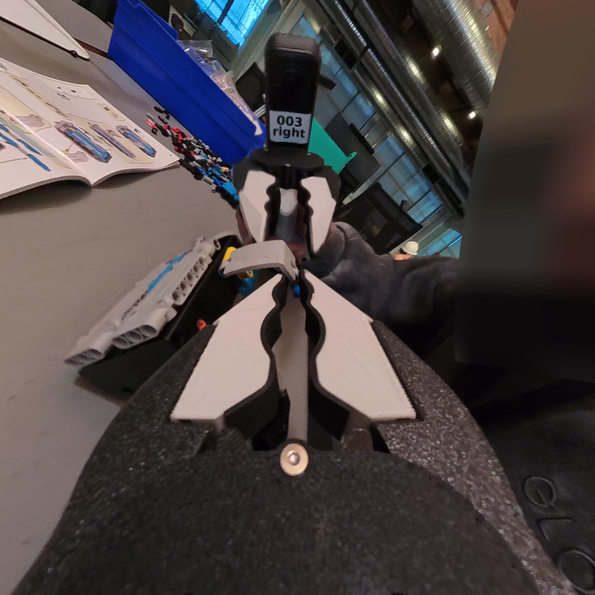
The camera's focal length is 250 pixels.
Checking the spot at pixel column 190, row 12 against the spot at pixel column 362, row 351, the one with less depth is the spot at pixel column 362, row 351.
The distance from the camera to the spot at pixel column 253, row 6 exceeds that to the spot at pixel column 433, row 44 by 1.2 meters.
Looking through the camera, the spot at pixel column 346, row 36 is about 4.7 meters away.
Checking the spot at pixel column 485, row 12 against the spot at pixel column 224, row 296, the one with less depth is the spot at pixel column 224, row 296.
